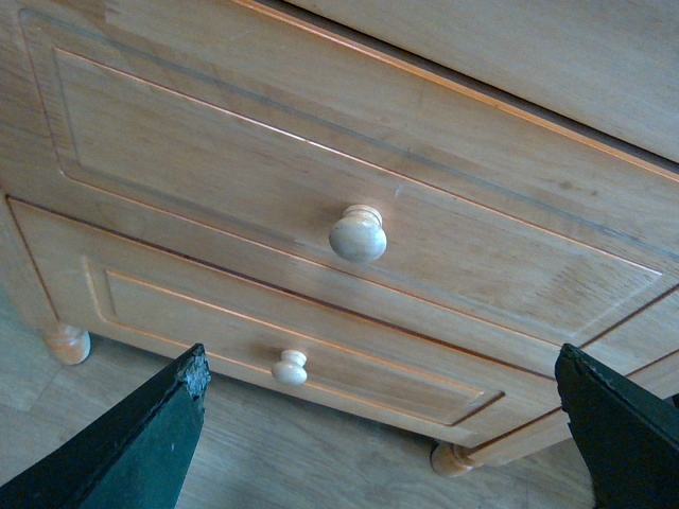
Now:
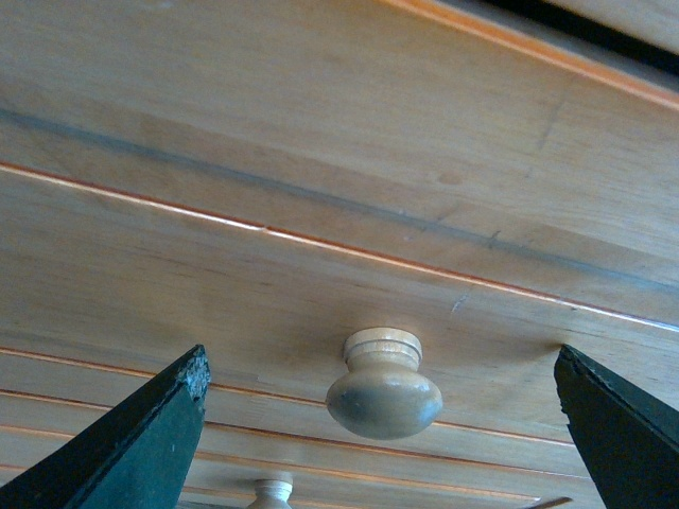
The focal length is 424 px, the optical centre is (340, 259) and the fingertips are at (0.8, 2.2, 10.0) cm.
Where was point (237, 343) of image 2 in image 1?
[287, 211]
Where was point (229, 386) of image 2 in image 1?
[277, 248]
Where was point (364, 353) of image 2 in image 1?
[350, 215]
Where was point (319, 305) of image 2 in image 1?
[330, 187]
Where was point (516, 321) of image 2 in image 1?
[428, 205]
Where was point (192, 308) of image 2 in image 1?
[268, 184]
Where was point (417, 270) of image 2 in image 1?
[376, 168]
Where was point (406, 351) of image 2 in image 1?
[372, 216]
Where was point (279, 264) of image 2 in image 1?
[312, 160]
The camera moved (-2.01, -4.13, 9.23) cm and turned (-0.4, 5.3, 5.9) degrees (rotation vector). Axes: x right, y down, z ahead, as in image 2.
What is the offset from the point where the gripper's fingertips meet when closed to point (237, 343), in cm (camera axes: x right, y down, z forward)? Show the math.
In image 1: (287, 211)
Lens distortion: small
Without the rotation = (287, 211) rotated by (0.4, -5.3, -5.9) degrees = (242, 215)
Shift in y = 215 - 343 = -128 px
Pixels from centre = 215 - 259 = -44 px
Depth = (focal length * move down - pixels from centre * move ahead) / shift = (424 * (-4.13) - (-44) * 9.23) / (-128) = (-1751.12 - (-406.12)) / (-128) = -1345 / (-128) = 10.5 cm
Right of the camera = (x - centre x) * depth / focal length = (237 - 340) * 10.5 / 424 = -2.6 cm
Down from the camera = (y - centre y) * depth / focal length = (343 - 259) * 10.5 / 424 = 2.1 cm
Offset = (right, down, depth) - fingertips = (-2.6, 2.1, 10.5) - (0.8, 2.2, 10.0) = (-3.4, -0.1, 0.5) cm
Would the fingertips close on that exact spot? maybe
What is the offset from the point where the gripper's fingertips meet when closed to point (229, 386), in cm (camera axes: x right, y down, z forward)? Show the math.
In image 1: (277, 248)
Lens distortion: small
Without the rotation = (277, 248) rotated by (0.4, -5.3, -5.9) degrees = (235, 254)
Shift in y = 254 - 386 = -132 px
Pixels from centre = 254 - 259 = -5 px
Depth = (focal length * move down - pixels from centre * move ahead) / shift = (424 * (-4.13) - (-5) * 9.23) / (-132) = (-1751.12 - (-46.15)) / (-132) = -1704.97 / (-132) = 12.9 cm
Right of the camera = (x - centre x) * depth / focal length = (229 - 340) * 12.9 / 424 = -3.4 cm
Down from the camera = (y - centre y) * depth / focal length = (386 - 259) * 12.9 / 424 = 3.9 cm
Offset = (right, down, depth) - fingertips = (-3.4, 3.9, 12.9) - (0.8, 2.2, 10.0) = (-4.2, 1.7, 2.9) cm
Would the fingertips close on that exact spot? no
